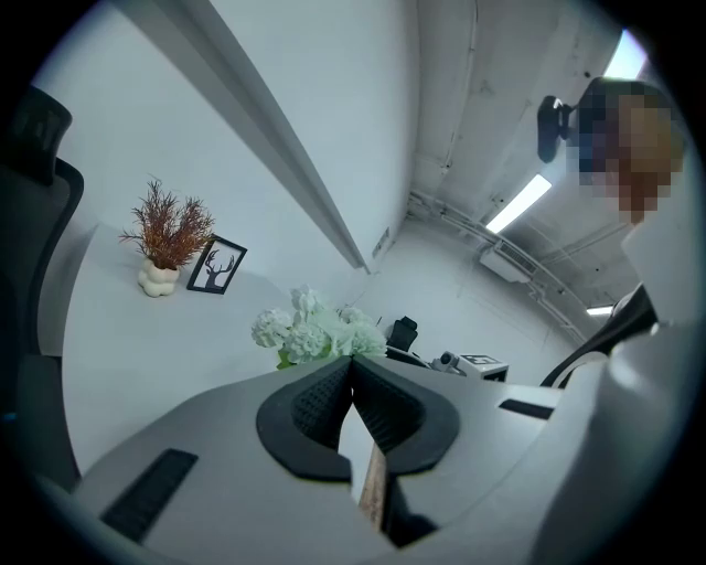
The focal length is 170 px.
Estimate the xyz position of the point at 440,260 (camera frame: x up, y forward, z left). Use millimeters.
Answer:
(359, 3227, -1883)

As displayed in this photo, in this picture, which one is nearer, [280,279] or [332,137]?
[332,137]

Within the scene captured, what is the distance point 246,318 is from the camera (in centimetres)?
51.9

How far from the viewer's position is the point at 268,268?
113.3 cm

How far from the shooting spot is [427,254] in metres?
3.308

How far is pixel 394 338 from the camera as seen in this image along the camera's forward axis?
2.881 m

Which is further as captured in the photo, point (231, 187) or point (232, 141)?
point (231, 187)

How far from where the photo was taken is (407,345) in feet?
9.267

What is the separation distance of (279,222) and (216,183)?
18.68 inches

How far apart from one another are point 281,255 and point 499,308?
4.019 m

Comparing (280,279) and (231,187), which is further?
(280,279)

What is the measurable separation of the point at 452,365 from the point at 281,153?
1084 millimetres

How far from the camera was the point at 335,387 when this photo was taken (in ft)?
0.280

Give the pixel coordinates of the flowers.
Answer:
(314, 332)

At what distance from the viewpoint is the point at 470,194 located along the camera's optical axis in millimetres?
2128

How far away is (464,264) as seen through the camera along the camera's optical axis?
311.5cm

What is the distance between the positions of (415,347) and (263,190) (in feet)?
10.850

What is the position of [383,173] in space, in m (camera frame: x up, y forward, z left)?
(1.062, 1.513, -0.330)
